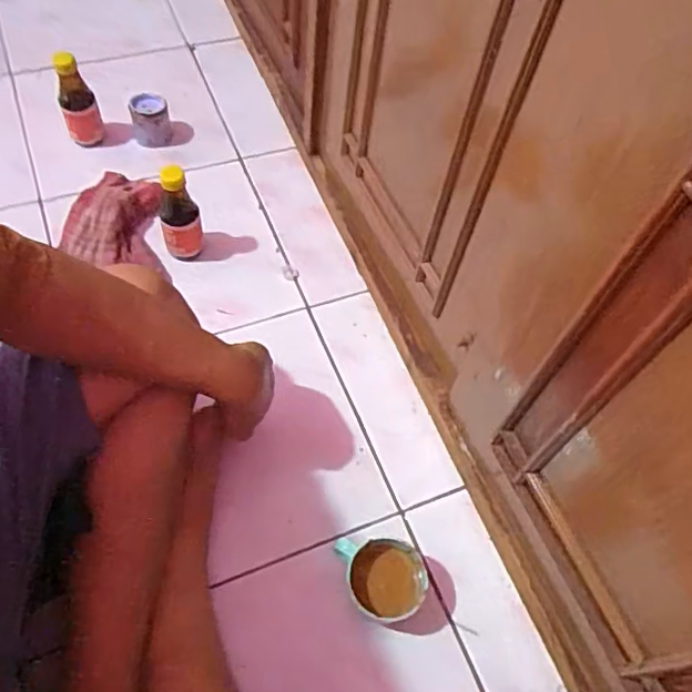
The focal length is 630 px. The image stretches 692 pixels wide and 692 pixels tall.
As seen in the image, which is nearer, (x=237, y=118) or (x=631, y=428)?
(x=631, y=428)

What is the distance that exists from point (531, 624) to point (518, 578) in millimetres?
48

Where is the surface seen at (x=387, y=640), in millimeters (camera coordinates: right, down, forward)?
(43, 306, 654)

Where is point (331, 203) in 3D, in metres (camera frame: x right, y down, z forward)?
(-0.023, -0.220, 0.969)

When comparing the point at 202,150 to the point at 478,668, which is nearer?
the point at 478,668

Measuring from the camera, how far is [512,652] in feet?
2.16

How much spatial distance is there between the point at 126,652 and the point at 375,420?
1.305ft

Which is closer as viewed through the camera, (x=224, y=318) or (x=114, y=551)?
(x=114, y=551)

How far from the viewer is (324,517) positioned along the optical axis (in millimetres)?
718

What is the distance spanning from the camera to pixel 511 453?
2.053ft

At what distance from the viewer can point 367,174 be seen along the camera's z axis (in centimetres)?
83.4

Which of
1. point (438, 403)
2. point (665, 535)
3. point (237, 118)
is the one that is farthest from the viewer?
point (237, 118)

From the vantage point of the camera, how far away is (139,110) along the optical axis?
105.5cm

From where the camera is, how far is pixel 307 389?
810mm

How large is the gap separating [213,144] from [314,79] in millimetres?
226

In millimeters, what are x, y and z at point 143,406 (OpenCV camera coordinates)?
(-192, 57, 593)

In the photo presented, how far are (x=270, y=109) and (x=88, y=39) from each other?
0.41 meters

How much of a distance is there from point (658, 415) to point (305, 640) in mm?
432

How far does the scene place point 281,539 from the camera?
70.3 cm

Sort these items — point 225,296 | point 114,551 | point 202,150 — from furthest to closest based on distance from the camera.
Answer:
1. point 202,150
2. point 225,296
3. point 114,551

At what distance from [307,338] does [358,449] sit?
0.589 ft

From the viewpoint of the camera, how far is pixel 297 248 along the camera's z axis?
98.8 cm

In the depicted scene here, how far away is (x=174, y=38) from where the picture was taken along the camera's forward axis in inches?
50.66
